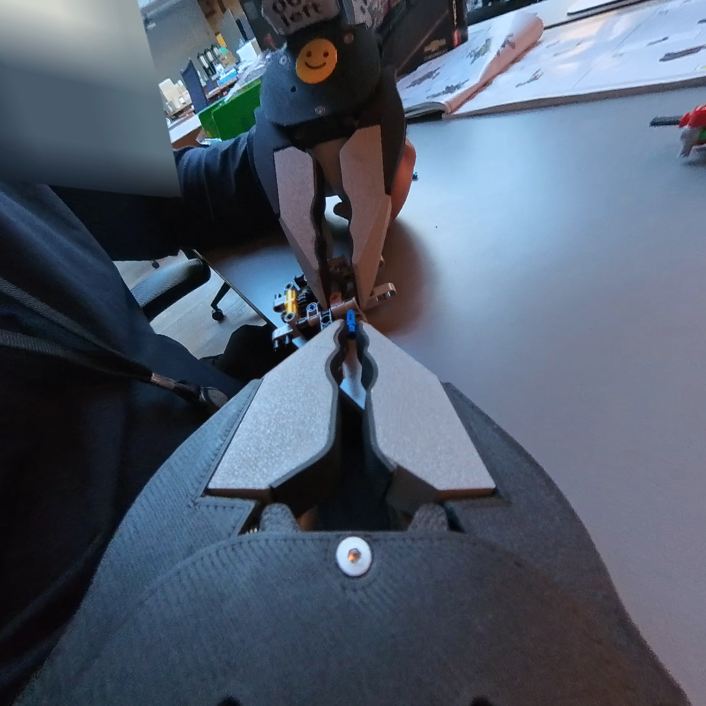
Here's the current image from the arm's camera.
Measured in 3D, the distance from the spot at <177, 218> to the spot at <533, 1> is 260.9 cm.
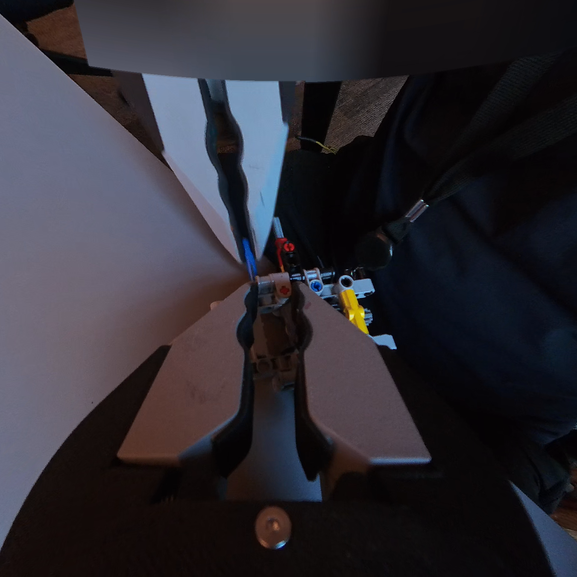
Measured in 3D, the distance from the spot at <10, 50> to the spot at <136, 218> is 14.9 cm.
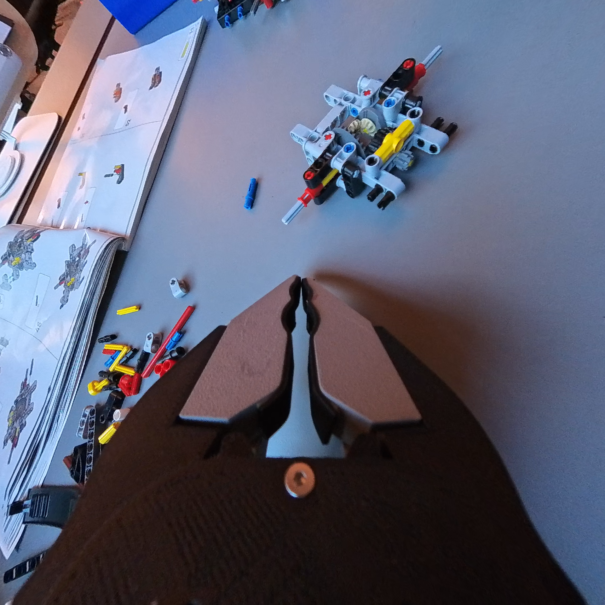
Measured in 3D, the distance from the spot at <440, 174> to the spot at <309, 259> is 8.8 cm.
